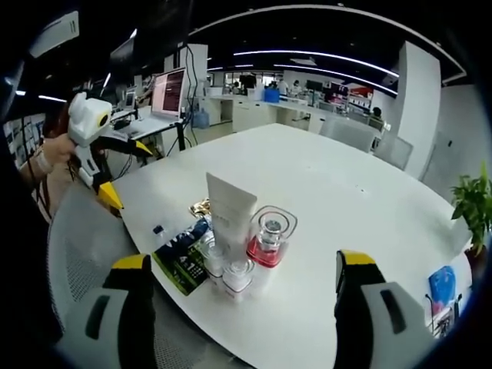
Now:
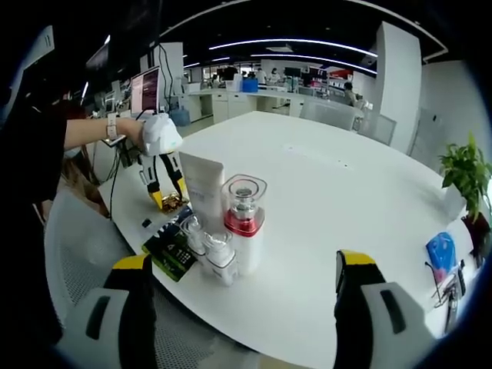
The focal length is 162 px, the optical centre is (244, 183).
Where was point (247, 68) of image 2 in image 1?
[269, 78]
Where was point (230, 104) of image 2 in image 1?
[250, 113]
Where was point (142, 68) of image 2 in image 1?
[167, 67]
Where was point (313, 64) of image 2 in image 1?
[335, 80]
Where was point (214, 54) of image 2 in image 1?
[238, 61]
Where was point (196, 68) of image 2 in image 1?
[219, 72]
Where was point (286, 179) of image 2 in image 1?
[304, 200]
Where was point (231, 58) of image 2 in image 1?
[254, 65]
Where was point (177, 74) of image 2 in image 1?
[200, 77]
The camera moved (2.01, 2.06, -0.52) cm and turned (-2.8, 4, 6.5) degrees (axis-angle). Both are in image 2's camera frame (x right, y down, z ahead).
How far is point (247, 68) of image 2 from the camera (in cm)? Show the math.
Same point in image 1: (269, 78)
Lens distortion: too large to triangulate
Depth ~ 472.7 cm
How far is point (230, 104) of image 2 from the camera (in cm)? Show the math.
Same point in image 1: (250, 113)
Lens distortion: too large to triangulate
Depth ~ 269.4 cm
